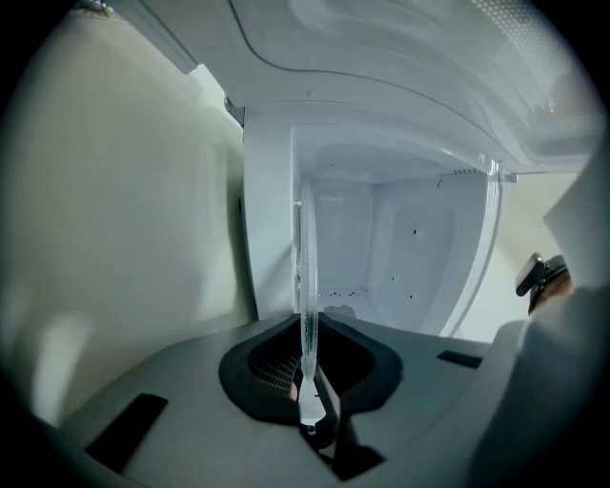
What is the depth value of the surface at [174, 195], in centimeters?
8.1
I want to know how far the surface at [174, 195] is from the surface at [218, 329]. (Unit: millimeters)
140
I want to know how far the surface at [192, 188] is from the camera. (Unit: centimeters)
9.8
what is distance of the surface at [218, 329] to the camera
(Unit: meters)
0.131
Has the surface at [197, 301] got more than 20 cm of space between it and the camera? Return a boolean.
false
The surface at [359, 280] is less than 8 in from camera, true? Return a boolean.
false
